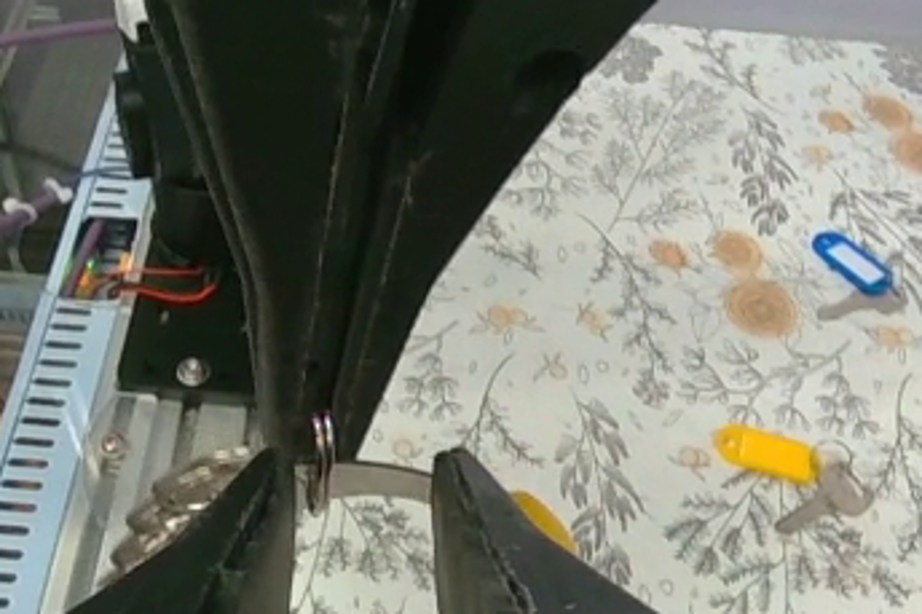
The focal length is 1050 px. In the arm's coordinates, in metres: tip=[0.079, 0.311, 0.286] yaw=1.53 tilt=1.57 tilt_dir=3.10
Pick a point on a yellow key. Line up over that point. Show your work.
Yellow key: at (757, 449)
Going straight down, the gripper lands at: (366, 470)
Error right in the picture ≈ 0.190 m
Error up in the picture ≈ 0.192 m
Picture right, in the arm's axes = (cos(yaw), sin(yaw)) = (cos(1.53), sin(1.53)) = (0.041, 0.999)
Picture up, in the arm's axes = (-sin(yaw), cos(yaw)) = (-0.999, 0.041)
Move = error right × picture right + error up × picture up = 0.190 × (0.041, 0.999) + 0.192 × (-0.999, 0.041) = (-0.184, 0.198) m
New position = tip + move = (0.079, 0.311) + (-0.184, 0.198) = (-0.105, 0.509) m
Distance to move = √((-0.184)² + 0.198²) = 0.270 m
Lined up to begin with (within 0.02 m)? 0.270 ≥ 0.02, so no
